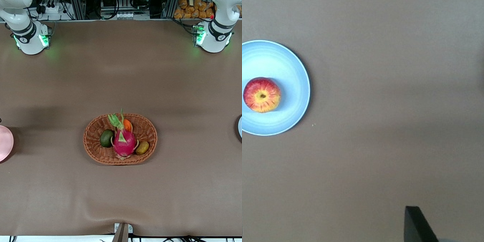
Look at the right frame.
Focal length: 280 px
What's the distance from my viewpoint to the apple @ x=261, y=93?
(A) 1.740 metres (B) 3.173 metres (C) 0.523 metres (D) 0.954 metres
(C)
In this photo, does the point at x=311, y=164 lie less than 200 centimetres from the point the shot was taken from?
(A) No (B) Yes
(B)
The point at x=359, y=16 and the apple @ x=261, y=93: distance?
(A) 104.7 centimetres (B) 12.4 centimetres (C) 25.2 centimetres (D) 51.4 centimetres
(C)
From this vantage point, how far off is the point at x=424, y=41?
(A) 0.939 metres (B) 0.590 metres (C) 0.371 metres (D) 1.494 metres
(B)
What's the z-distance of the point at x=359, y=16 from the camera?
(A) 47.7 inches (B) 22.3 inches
(B)
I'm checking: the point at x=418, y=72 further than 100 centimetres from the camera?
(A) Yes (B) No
(B)
